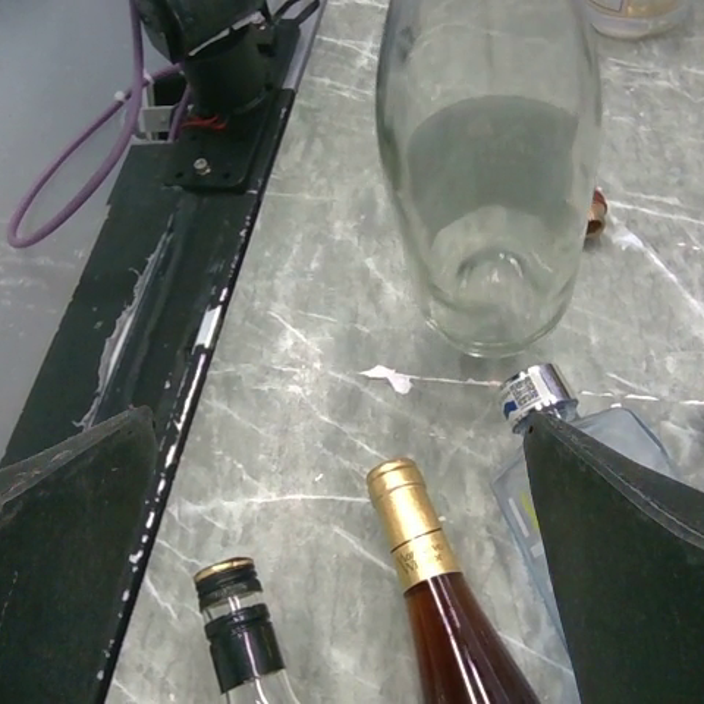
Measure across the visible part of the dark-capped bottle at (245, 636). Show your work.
Actual size: about 2.8 cm
Edge pixels: (210, 648), (273, 628)
Size in the image = sqrt((273 - 210)^2 + (648 - 628)^2) = 66 px
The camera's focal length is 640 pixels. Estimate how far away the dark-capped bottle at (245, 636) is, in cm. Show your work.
Distance = focal length * actual size / size in the image = 640 * 2.8 / 66 = 27.2 cm
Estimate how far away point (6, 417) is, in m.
0.424
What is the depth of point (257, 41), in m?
0.541
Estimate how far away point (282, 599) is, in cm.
34.3
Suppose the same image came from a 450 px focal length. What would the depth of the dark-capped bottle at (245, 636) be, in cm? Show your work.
Distance = focal length * actual size / size in the image = 450 * 2.8 / 66 = 19.1 cm
